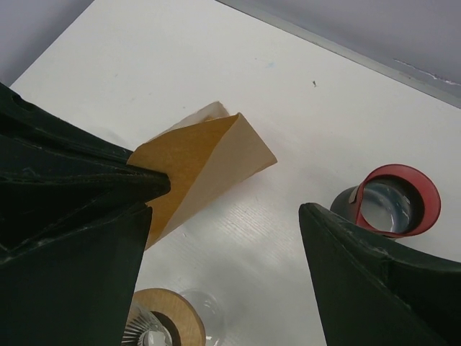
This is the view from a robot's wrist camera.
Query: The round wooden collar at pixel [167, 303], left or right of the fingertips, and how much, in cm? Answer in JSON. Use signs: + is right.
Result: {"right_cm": -5}
